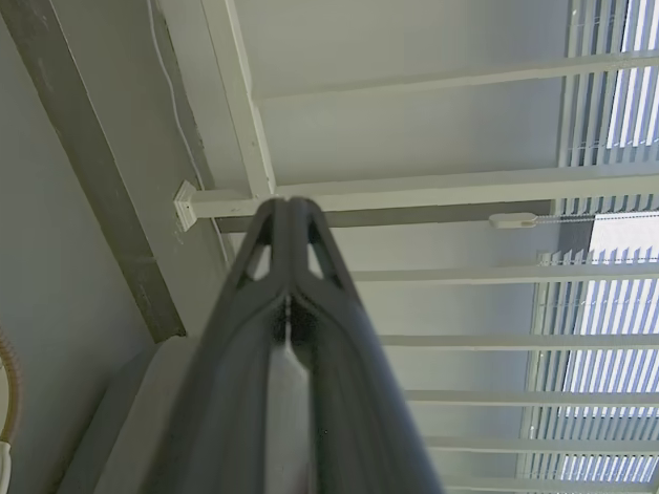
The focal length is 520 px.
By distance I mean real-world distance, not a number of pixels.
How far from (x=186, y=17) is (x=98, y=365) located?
642 millimetres

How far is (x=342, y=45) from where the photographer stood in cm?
85.5

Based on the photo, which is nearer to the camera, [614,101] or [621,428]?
[614,101]

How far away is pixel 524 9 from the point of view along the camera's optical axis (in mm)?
805

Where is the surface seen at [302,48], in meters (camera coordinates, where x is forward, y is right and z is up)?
(0.868, -0.044, 0.352)

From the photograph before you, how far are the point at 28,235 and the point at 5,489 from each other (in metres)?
0.349

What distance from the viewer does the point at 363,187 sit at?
92.2 centimetres

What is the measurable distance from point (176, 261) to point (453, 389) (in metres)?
0.819

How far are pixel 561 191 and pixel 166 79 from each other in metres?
0.720

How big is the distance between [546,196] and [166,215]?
65.6 centimetres

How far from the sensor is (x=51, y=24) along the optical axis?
597mm

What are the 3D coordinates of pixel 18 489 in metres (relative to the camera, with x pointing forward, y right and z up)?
(0.628, -0.390, -0.308)

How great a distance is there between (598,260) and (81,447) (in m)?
1.008

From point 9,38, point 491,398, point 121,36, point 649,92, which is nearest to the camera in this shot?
point 9,38

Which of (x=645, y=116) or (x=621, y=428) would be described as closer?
(x=645, y=116)

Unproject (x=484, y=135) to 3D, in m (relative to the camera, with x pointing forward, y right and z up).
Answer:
(0.974, 0.291, 0.211)

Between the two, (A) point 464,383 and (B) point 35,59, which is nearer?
(B) point 35,59

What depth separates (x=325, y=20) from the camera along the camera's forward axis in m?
0.830

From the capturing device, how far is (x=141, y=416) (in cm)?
69.6

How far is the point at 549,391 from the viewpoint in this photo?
4.375ft

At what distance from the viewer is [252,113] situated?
32.19 inches

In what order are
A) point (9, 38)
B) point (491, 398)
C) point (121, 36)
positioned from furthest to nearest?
point (491, 398) → point (121, 36) → point (9, 38)

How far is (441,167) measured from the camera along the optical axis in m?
1.024
